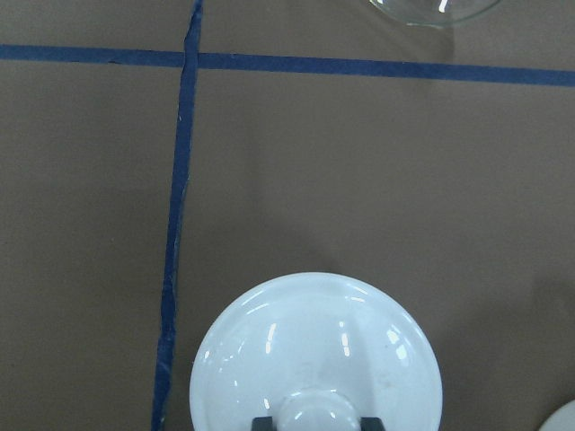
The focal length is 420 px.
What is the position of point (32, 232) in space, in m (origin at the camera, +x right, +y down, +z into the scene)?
(-0.151, 0.009, 0.246)

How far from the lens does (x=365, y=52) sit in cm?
25.2

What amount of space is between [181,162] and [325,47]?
111mm

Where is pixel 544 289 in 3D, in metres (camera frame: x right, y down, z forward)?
(0.145, 0.041, 0.235)

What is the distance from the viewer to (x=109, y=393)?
0.236 m

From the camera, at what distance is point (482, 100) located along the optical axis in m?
0.247

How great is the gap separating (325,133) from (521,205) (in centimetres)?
12.0

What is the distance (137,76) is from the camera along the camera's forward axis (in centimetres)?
25.3

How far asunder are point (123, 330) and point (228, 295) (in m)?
0.064

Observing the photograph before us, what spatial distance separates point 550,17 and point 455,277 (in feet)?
0.554

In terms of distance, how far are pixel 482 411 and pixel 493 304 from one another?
0.059 meters

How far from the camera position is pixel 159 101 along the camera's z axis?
25.2 centimetres

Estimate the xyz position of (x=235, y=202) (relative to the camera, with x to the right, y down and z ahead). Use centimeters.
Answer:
(-3.0, -0.9, 24.4)

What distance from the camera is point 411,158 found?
244 millimetres

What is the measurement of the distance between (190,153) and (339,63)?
0.105 metres

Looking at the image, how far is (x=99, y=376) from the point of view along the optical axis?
23.7 centimetres

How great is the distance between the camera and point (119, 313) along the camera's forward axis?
240 millimetres

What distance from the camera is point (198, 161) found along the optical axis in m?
0.247
